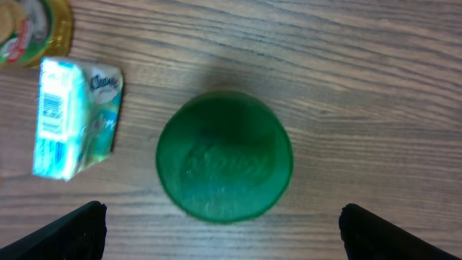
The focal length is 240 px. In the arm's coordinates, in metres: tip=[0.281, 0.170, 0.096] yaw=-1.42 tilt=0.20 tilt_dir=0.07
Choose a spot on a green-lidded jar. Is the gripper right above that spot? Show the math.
Green-lidded jar: pixel (225, 157)
Spot straight below the gripper: (228, 190)
Offset right in the image: about -0.001 m
Offset up in the image: about 0.017 m
Image right, in the arm's axes = (cos(yaw), sin(yaw)) = (cos(-1.42), sin(-1.42)) = (0.150, -0.989)
Image up, in the arm's axes = (-sin(yaw), cos(yaw)) = (0.989, 0.150)
Move = offset right * image right + offset up * image up = -0.001 * (0.150, -0.989) + 0.017 * (0.989, 0.150) = (0.017, 0.004) m
New position = tip + move = (0.281, 0.170) + (0.017, 0.004) = (0.298, 0.174) m
Distance to move = sqrt(0.017^2 + 0.004^2) = 0.017 m
Lined up (within 0.02 m)? 0.017 < 0.02, so yes
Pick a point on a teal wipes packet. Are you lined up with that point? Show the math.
Teal wipes packet: pixel (81, 85)
Spot straight below the gripper: (228, 190)
Offset right in the image: about -0.088 m
Offset up in the image: about 0.049 m
Image right, in the arm's axes = (cos(yaw), sin(yaw)) = (cos(-1.42), sin(-1.42)) = (0.150, -0.989)
Image up, in the arm's axes = (-sin(yaw), cos(yaw)) = (0.989, 0.150)
Move = offset right * image right + offset up * image up = -0.088 * (0.150, -0.989) + 0.049 * (0.989, 0.150) = (0.035, 0.094) m
New position = tip + move = (0.281, 0.170) + (0.035, 0.094) = (0.316, 0.264) m
Distance to move = sqrt(0.035^2 + 0.094^2) = 0.100 m
Lined up (within 0.02 m)? 0.100 >= 0.02, so no
